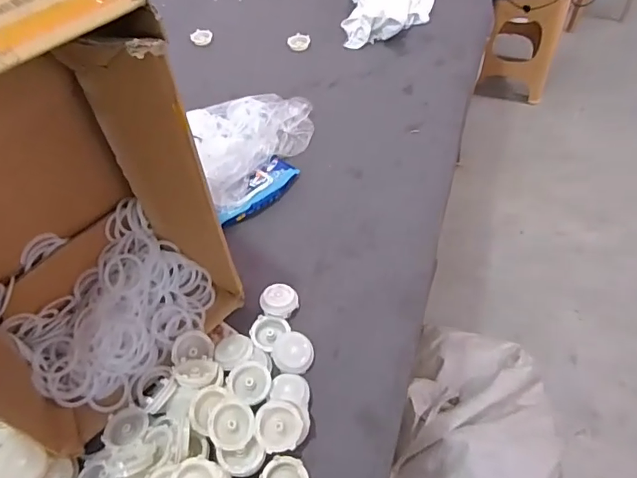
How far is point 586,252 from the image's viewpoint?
1.681 m

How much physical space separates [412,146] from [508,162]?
1307 millimetres

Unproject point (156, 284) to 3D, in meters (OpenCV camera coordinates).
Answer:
(-0.248, 0.068, 0.716)

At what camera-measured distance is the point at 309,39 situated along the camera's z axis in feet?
4.037

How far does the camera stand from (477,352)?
129.2cm

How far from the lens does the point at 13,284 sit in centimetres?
61.6

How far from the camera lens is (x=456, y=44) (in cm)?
120.7

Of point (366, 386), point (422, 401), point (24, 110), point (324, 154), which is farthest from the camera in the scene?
point (422, 401)

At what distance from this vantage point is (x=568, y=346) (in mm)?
1552

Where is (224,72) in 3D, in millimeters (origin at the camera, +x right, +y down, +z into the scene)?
(-246, -432, 1187)

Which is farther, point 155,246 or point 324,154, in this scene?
point 324,154

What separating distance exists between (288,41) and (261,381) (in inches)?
36.21

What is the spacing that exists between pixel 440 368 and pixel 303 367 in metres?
0.682

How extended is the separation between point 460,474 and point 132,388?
2.372ft

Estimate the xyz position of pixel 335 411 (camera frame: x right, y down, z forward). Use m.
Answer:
(0.020, 0.232, 0.666)

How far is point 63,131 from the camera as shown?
57.9cm

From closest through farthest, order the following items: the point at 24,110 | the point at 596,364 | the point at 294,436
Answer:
the point at 24,110 → the point at 294,436 → the point at 596,364

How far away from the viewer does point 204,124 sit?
0.963 meters

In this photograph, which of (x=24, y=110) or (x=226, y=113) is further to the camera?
(x=226, y=113)

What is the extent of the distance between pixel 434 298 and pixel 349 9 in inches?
38.59

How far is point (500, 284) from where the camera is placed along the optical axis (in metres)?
1.734

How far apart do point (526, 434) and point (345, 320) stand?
27.04 inches

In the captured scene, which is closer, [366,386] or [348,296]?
[366,386]
